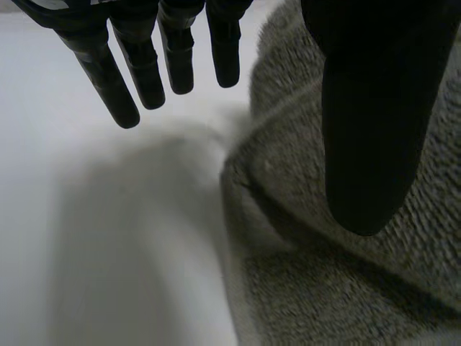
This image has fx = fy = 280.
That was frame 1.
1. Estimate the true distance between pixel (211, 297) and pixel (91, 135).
255 millimeters
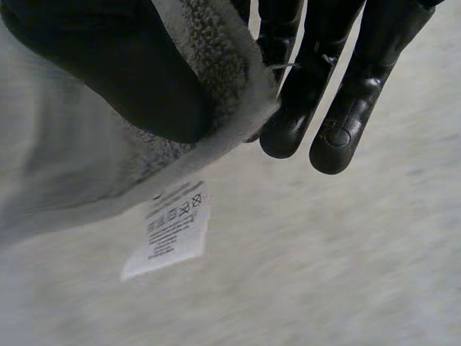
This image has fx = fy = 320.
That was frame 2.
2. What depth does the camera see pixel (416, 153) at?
630 millimeters
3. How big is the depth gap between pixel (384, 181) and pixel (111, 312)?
118 millimeters
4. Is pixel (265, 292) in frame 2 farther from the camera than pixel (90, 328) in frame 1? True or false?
True
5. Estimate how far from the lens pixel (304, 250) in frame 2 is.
588 millimeters
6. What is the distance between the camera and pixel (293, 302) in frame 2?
582 millimeters
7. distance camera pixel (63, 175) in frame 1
318 millimeters
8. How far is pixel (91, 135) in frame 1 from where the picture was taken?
366 millimeters
